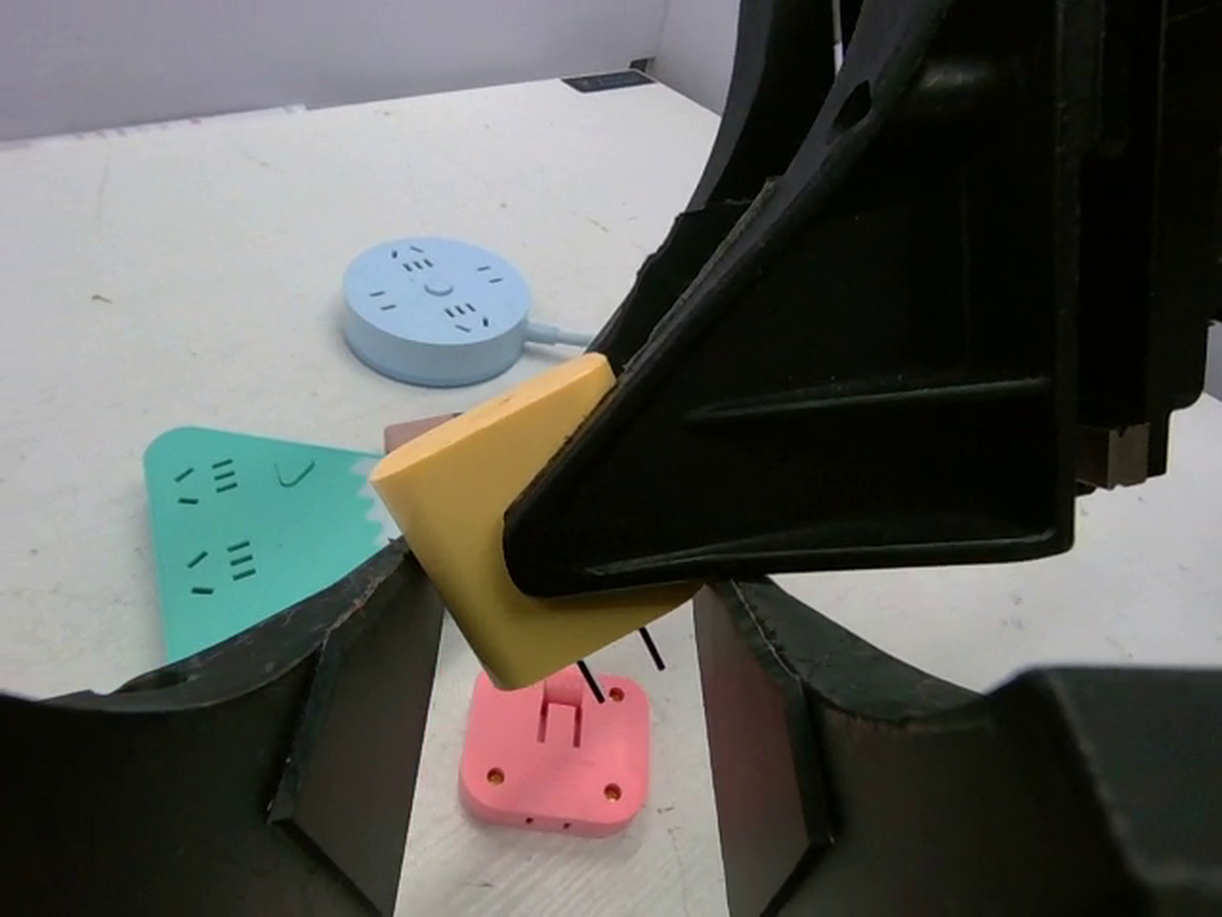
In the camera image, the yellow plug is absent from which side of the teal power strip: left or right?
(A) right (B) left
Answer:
(B) left
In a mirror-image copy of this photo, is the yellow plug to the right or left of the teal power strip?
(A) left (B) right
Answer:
(A) left
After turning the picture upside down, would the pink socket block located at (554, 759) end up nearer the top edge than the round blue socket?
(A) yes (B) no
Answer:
(A) yes
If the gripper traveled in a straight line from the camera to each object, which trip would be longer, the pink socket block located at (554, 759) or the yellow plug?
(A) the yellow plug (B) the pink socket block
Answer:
(B) the pink socket block
